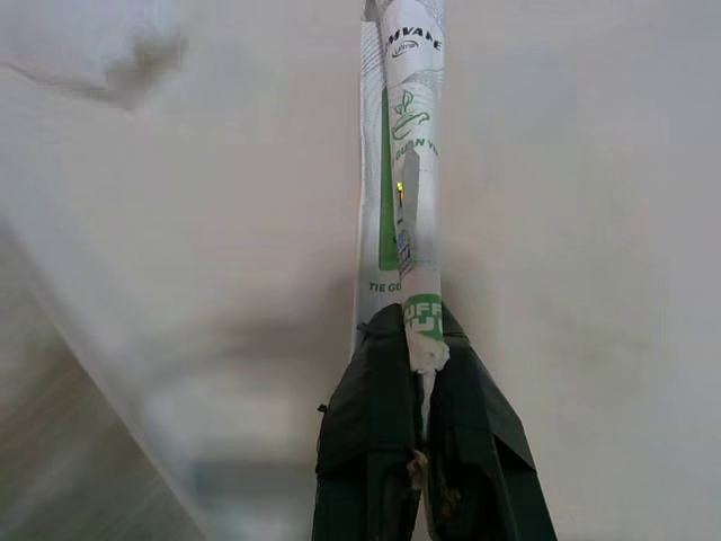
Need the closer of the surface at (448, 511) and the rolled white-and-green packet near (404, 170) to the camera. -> The surface at (448, 511)
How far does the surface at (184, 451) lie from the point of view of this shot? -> About 4.8 inches
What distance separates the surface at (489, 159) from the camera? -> About 5.5 inches
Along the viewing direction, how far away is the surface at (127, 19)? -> About 6.5 inches
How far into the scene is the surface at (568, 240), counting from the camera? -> About 5.2 inches
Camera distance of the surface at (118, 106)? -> About 6.2 inches
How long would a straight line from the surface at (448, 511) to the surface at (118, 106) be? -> About 6.3 inches
